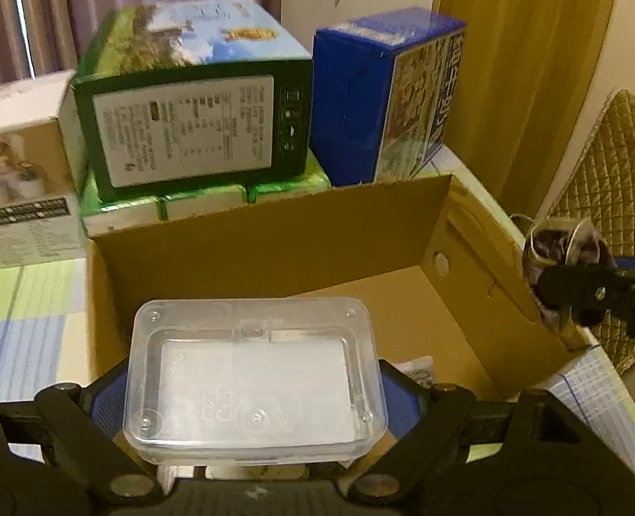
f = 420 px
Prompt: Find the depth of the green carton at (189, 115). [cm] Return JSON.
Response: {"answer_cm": 32.4}

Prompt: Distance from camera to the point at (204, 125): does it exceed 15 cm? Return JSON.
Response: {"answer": true}

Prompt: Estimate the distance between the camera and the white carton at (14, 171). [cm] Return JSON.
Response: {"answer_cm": 32.2}

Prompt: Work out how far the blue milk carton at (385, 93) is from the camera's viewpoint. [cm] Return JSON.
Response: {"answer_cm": 39.1}

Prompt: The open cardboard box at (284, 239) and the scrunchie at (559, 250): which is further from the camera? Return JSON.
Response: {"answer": "open cardboard box"}

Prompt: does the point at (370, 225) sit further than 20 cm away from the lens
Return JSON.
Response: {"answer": true}

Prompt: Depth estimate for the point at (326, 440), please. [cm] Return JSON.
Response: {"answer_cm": 11.4}

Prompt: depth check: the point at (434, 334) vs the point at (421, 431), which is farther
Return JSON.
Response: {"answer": "point at (434, 334)"}

